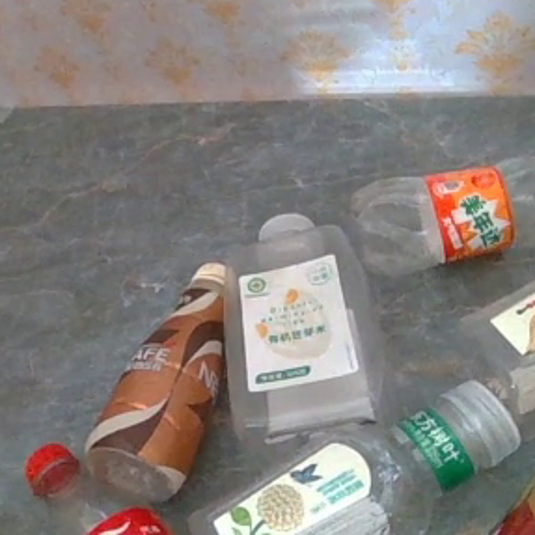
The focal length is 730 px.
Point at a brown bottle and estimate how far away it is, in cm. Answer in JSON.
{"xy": [146, 438], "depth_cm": 39.2}
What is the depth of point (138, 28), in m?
0.668
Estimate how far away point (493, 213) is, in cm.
42.2
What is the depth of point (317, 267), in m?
0.436
